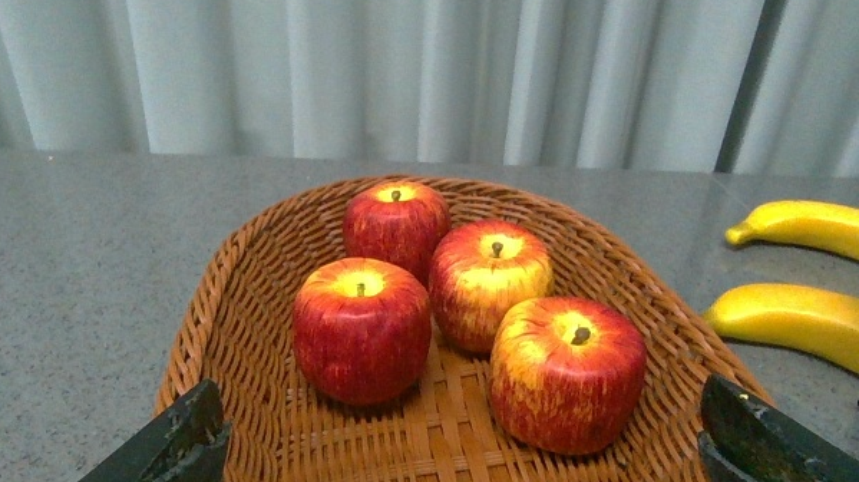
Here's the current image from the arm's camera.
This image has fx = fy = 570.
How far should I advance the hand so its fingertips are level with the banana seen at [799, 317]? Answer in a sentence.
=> Ignoring sideways offset, the banana seen at [799, 317] is ahead of the fingertips along the gripper's pointing direction by 21.0 centimeters.
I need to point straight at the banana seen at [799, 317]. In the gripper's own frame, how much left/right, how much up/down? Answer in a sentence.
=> Aligning the claw with the banana seen at [799, 317] in the end effector's frame takes 23.9 centimeters right and 13.4 centimeters down.
